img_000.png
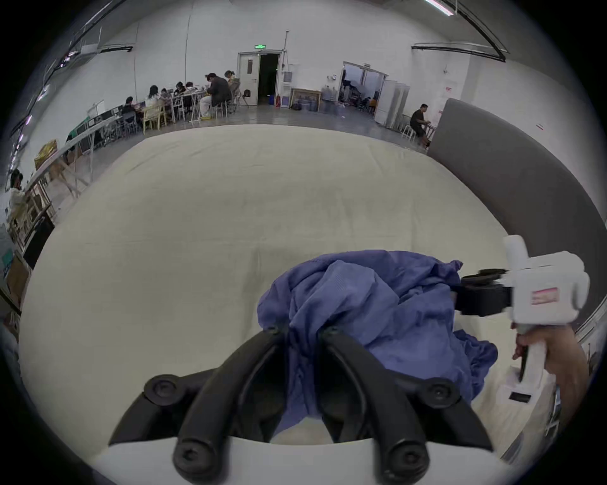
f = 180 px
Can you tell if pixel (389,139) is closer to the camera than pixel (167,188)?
No.
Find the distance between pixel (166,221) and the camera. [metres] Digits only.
0.286
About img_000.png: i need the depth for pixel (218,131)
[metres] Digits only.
0.717
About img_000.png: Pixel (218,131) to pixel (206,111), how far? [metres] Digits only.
3.832
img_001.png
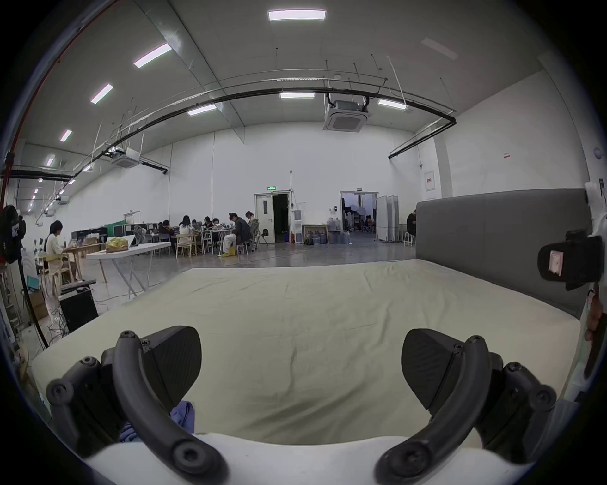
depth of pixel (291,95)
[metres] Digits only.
4.682
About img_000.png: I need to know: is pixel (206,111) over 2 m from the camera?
Yes.
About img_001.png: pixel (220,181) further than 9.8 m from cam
No.
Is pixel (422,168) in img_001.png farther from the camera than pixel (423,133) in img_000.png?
Yes.
